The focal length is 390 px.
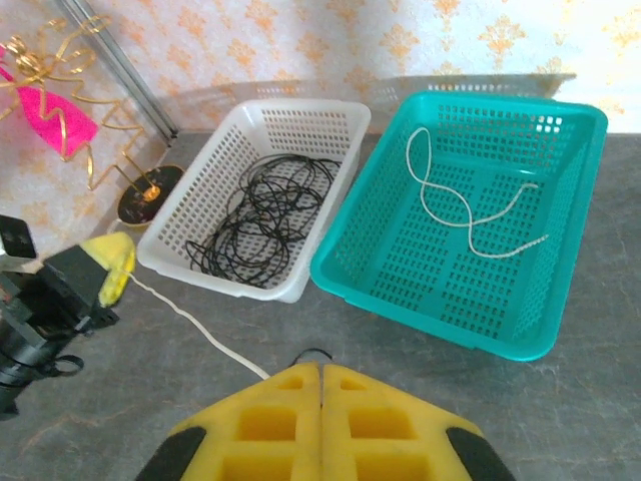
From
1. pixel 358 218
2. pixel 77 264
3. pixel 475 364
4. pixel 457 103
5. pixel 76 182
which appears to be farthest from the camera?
pixel 76 182

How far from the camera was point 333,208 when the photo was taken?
0.522 meters

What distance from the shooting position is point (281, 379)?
0.277 ft

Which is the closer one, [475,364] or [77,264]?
[77,264]

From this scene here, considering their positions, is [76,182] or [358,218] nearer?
[358,218]

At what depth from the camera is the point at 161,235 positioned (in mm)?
587

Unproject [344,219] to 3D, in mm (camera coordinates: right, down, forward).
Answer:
(24, -22, 491)

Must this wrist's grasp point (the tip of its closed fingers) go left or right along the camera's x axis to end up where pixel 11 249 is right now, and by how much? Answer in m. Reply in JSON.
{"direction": "left", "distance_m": 0.276}

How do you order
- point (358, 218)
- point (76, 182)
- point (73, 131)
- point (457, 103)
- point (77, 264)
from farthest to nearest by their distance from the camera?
point (76, 182) → point (73, 131) → point (457, 103) → point (358, 218) → point (77, 264)

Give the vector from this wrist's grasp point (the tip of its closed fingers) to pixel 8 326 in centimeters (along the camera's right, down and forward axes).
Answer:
(-26.3, 3.9, 22.9)

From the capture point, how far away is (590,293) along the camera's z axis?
46.4 cm

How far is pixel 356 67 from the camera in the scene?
2.108ft

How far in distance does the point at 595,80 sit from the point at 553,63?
0.062 meters

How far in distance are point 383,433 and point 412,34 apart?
0.605 m

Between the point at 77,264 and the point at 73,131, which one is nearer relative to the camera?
the point at 77,264

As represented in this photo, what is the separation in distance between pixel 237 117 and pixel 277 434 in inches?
26.75

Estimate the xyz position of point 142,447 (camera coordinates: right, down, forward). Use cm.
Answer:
(-23.7, 27.3, 50.5)

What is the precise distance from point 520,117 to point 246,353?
1.629ft

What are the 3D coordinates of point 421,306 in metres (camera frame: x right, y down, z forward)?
(0.125, 0.089, 0.508)

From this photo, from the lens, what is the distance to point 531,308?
421 mm

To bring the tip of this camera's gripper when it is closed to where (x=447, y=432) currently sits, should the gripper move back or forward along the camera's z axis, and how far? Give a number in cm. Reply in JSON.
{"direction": "back", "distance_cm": 3.1}

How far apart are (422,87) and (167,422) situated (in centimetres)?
62.1

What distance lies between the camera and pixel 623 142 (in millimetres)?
568

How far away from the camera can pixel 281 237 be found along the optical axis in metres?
0.618

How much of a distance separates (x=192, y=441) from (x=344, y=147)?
2.101ft

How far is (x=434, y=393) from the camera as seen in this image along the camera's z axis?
1.473 ft

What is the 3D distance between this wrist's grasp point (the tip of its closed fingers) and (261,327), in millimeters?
481
